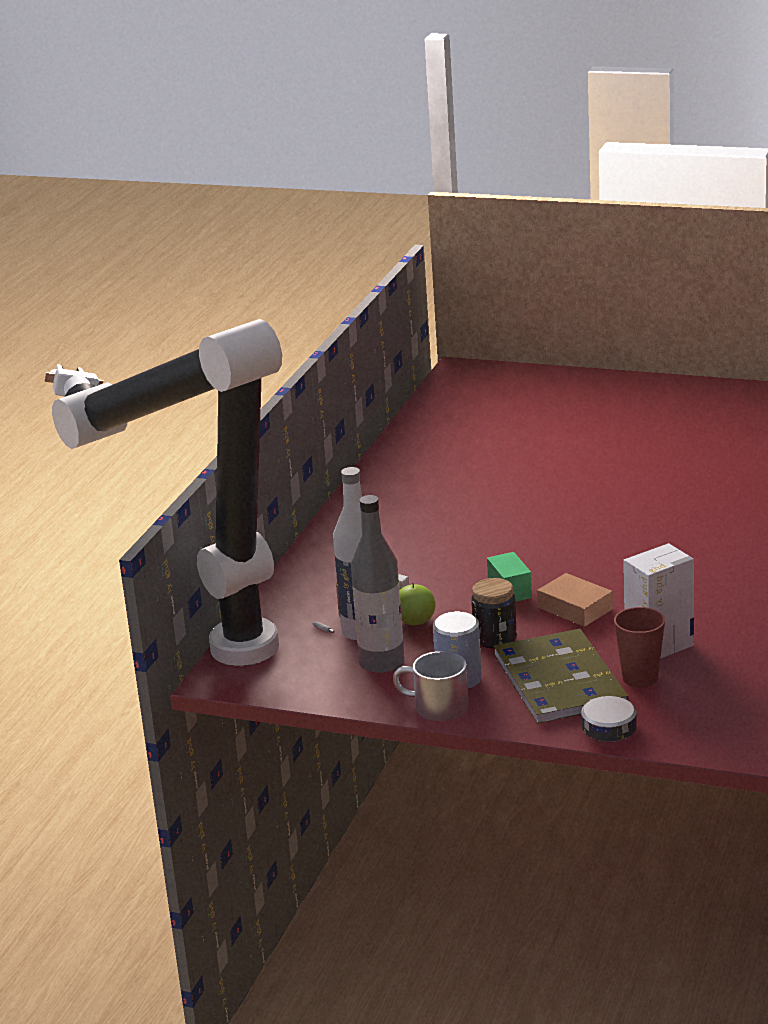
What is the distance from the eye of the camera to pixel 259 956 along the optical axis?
3966 millimetres

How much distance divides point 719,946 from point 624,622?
3.117ft

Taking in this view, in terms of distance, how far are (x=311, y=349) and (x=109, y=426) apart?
3.345 m

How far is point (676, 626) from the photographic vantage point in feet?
11.052

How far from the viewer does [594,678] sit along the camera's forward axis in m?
3.306

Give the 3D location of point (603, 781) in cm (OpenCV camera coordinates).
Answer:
(47.5, 58.3, 446.5)

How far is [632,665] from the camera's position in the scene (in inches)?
129.32

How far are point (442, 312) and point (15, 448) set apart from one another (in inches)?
83.12

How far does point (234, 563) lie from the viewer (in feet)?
11.057

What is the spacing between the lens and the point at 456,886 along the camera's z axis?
4173 millimetres

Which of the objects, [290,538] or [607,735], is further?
[290,538]

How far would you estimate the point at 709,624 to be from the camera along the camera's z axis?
11.366 ft

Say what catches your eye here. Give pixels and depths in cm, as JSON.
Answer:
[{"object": "mug", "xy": [437, 685], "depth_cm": 322.7}, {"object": "bottle", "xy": [376, 595], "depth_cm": 333.2}]

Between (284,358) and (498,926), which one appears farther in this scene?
(284,358)

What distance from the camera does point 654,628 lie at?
3.313 m

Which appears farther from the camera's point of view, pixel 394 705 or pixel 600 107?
pixel 600 107

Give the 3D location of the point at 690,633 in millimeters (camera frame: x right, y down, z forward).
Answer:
(504, 200, 3392)

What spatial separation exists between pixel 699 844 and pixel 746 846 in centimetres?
9.5
